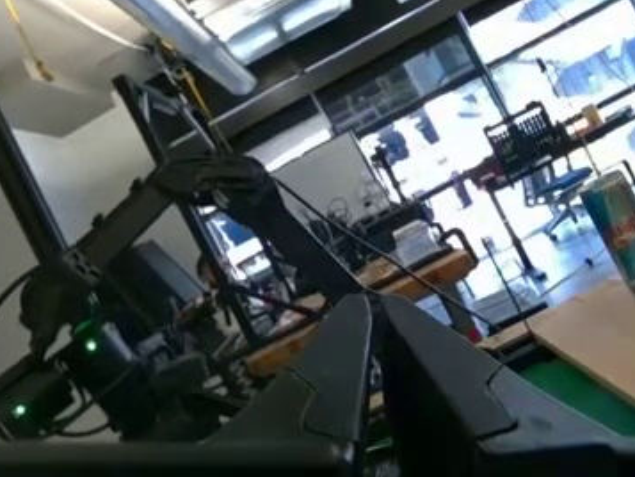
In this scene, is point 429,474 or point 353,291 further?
point 353,291

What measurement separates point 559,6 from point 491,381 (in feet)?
15.45

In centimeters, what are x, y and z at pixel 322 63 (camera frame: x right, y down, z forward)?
(4.4, -133.9, 440.0)

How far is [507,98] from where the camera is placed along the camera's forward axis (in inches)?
165.65

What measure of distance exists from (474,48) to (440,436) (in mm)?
4548

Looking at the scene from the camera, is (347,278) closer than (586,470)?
No

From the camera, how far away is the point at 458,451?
0.215 ft

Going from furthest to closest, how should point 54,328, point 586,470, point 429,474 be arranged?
point 54,328, point 429,474, point 586,470

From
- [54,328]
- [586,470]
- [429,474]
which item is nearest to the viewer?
[586,470]

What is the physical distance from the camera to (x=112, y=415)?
0.59 meters

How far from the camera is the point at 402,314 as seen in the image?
0.311 feet

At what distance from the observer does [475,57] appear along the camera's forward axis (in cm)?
424.5

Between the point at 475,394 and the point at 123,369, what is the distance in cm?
57.9

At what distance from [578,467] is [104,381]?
60.1 centimetres

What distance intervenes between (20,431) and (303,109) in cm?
410.8

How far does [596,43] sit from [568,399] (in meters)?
4.18

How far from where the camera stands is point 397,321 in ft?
0.30

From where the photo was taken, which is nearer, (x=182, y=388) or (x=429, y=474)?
(x=429, y=474)

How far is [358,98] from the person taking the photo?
441.2cm

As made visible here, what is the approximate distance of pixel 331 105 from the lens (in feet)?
14.58

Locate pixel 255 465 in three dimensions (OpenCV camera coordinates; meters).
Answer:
(-0.004, 0.014, 0.035)

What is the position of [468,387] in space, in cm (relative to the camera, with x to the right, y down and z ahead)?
(1.8, 1.8, 6.9)

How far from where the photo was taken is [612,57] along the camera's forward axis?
404.5 centimetres
